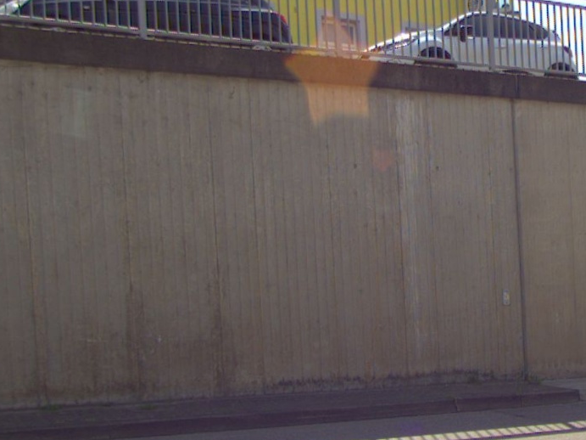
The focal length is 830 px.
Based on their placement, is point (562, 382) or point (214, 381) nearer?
point (214, 381)

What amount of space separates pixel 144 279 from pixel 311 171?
2.42m

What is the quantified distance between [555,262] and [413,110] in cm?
313

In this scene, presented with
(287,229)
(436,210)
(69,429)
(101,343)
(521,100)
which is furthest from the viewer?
(521,100)

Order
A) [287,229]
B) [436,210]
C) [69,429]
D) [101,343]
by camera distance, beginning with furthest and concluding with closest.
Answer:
1. [436,210]
2. [287,229]
3. [101,343]
4. [69,429]

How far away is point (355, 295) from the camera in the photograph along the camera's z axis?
10.6m

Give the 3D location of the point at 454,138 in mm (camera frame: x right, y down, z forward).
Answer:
(2213, -1065, 11318)

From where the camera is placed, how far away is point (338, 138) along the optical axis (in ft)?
34.9

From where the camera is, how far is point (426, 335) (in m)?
11.0

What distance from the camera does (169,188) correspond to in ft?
31.8

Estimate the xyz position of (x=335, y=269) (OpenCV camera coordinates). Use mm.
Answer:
(544, 598, 10451)

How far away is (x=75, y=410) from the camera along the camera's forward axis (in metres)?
8.49

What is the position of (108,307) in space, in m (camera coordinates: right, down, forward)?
(-1.97, 0.92, 9.35)

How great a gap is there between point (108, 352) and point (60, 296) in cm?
75

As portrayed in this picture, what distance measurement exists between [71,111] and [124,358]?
2588 mm

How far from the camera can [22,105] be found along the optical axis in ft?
30.0

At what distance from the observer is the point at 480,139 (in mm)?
11499

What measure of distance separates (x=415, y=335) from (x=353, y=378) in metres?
1.07

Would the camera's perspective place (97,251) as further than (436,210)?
No

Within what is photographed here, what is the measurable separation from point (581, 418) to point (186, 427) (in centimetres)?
414

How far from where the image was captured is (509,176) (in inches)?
460

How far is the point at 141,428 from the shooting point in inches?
322

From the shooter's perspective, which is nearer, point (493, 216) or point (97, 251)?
point (97, 251)
